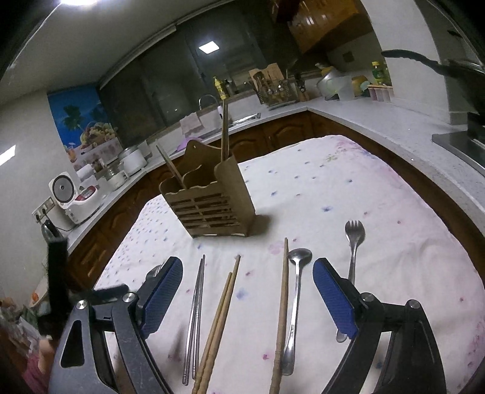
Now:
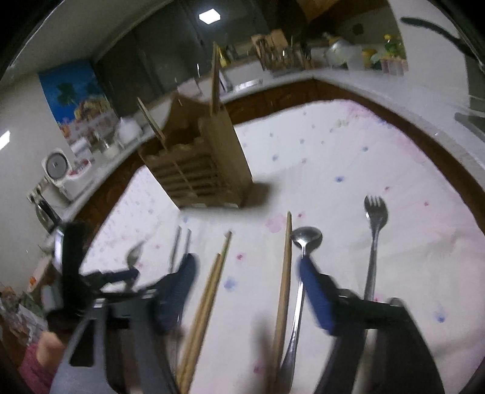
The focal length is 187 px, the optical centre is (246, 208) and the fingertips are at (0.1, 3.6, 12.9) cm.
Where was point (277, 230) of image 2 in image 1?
[277, 252]
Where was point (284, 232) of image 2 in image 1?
[282, 254]
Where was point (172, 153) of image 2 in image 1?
[190, 191]
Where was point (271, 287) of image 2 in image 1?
[273, 295]
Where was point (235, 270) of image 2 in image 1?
[244, 284]
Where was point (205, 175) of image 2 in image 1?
[216, 210]
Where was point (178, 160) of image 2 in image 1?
[195, 197]
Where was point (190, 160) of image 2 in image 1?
[205, 197]
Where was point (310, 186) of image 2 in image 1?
[303, 216]
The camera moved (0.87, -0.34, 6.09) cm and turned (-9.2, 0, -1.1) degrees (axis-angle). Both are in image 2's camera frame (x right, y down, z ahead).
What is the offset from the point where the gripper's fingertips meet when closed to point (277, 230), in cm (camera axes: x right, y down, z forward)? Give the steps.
Same point in image 1: (277, 252)
Lens distortion: small
Corrected for the turn = (277, 252) rotated by (9.2, 0, 1.1) degrees = (276, 222)
Parallax in y = 222 − 230 = -8 px, too small to triangulate
Depth ≈ 22.0 cm
Right of the camera = (x − centre x) × depth / focal length = (277 − 246) × 22.0 / 187 = 3.6 cm
Down from the camera = (y − centre y) × depth / focal length = (230 − 208) × 22.0 / 187 = 2.6 cm
Offset = (right, down, depth) − fingertips = (3.6, 2.6, 22.0) − (0.1, 3.6, 12.9) = (3.5, -1.0, 9.1) cm
Is that point where the fingertips would close? no
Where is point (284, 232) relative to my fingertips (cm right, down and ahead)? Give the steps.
Same point in image 1: (282, 254)
Lens distortion: small
Corrected for the turn = (282, 254) rotated by (9.2, 0, 1.1) degrees = (280, 224)
Parallax in y = 224 − 232 = -8 px, too small to triangulate
Depth ≈ 21.3 cm
Right of the camera ≈ 4.4 cm
Down from the camera ≈ 2.9 cm
Offset = (right, down, depth) − fingertips = (4.4, 2.9, 21.3) − (0.1, 3.6, 12.9) = (4.3, -0.7, 8.4) cm
Is that point where the fingertips would close? no
